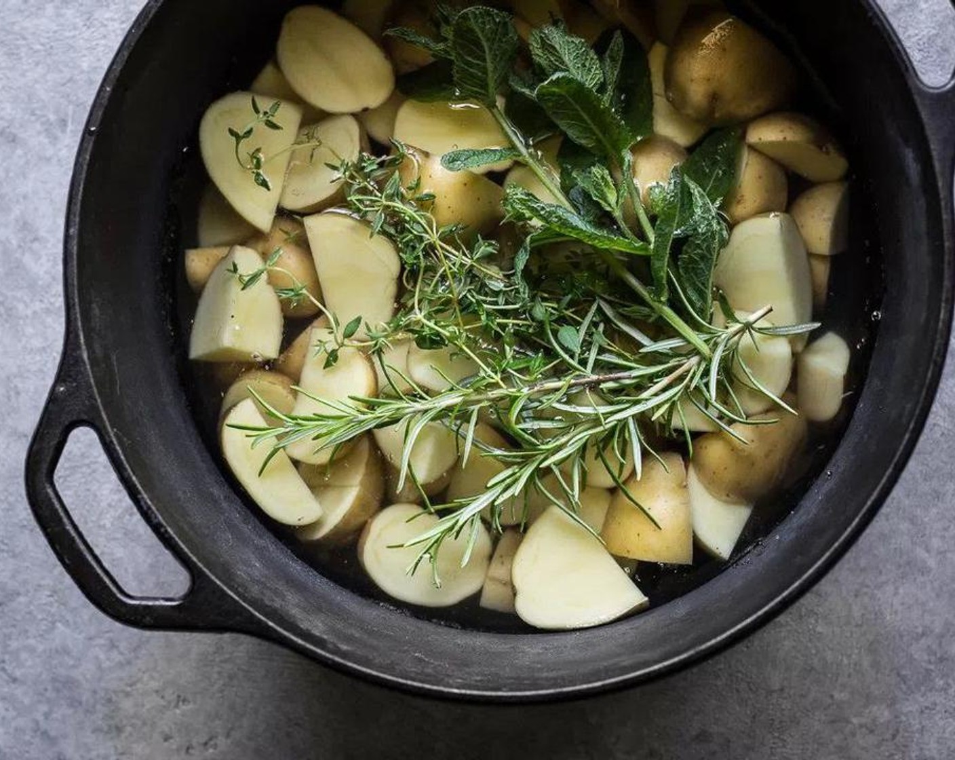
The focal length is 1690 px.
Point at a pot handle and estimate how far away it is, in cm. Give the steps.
Location: (74, 545)
Opposite edges: (40, 419), (184, 628)
Apparent size = sqrt((184 - 40)^2 + (628 - 419)^2) = 254 px
Physical size: about 8.1 cm
Distance = focal length * physical size / apparent size = 1690 * 8.1 / 254 = 53.9 cm
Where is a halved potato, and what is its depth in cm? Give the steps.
Location: (235, 171)
Opposite edges: (237, 93), (262, 231)
Apparent size = sqrt((262 - 237)^2 + (231 - 93)^2) = 140 px
Physical size: about 5.0 cm
Distance = focal length * physical size / apparent size = 1690 * 5.0 / 140 = 60.4 cm
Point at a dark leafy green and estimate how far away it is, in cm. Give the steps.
Location: (583, 116)
Opposite edges: (543, 82), (627, 149)
Apparent size = sqrt((627 - 543)^2 + (149 - 82)^2) = 107 px
Physical size: about 3.4 cm
Distance = focal length * physical size / apparent size = 1690 * 3.4 / 107 = 53.7 cm
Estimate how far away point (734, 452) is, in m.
0.57
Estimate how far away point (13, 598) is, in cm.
64.4
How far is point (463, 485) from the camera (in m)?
0.58
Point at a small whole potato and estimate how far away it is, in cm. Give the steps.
Location: (725, 70)
Opposite edges: (669, 49), (790, 93)
Apparent size = sqrt((790 - 669)^2 + (93 - 49)^2) = 129 px
Physical size: about 4.4 cm
Distance = focal length * physical size / apparent size = 1690 * 4.4 / 129 = 57.6 cm
